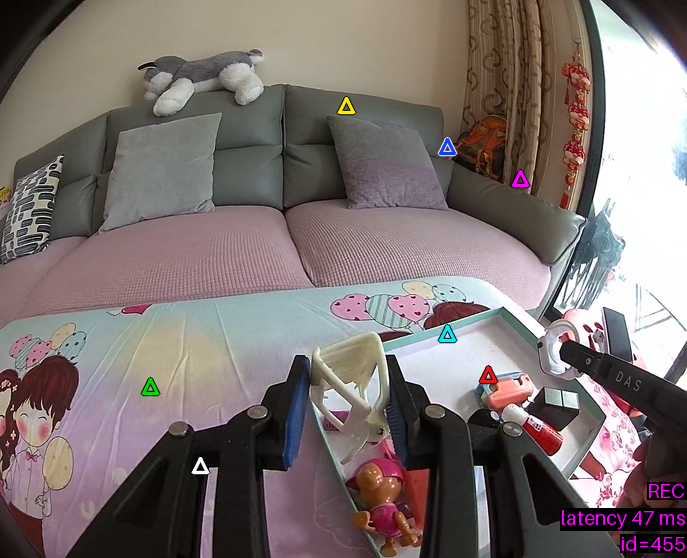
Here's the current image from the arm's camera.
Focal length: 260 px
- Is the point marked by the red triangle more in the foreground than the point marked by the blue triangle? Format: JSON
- {"estimate": true}
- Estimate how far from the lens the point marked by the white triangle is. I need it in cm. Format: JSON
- {"estimate_cm": 5.9}
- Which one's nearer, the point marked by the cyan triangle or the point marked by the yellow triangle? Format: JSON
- {"estimate": "point marked by the cyan triangle"}
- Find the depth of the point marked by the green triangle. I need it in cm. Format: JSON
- {"estimate_cm": 21.4}
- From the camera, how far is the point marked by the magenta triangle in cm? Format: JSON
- {"estimate_cm": 95.0}
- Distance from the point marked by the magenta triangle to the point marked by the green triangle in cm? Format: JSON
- {"estimate_cm": 143.8}
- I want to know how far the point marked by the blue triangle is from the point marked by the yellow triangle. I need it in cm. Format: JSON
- {"estimate_cm": 71.4}
